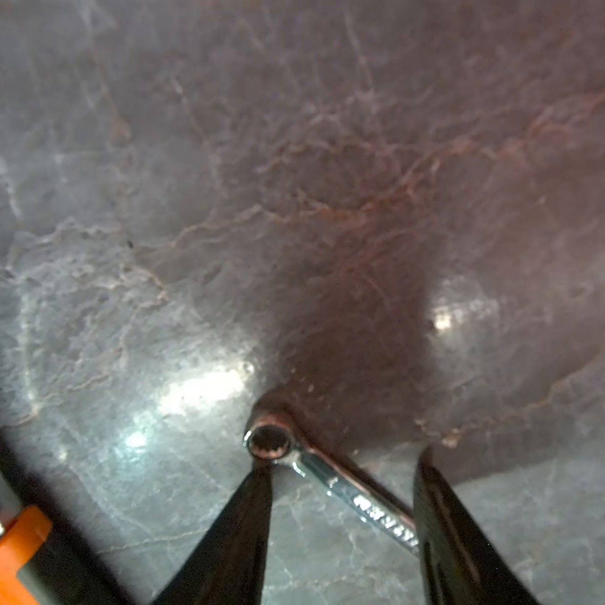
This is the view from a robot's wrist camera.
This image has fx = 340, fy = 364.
In the end effector frame, the vertical misalignment between the approach axis and the slim wrench at [275, 442] is 17mm up.
The lateral offset of the slim wrench at [275, 442] from the gripper fingertips is 17mm left.
In this image, the depth of the slim wrench at [275, 442] is roughly 89mm.
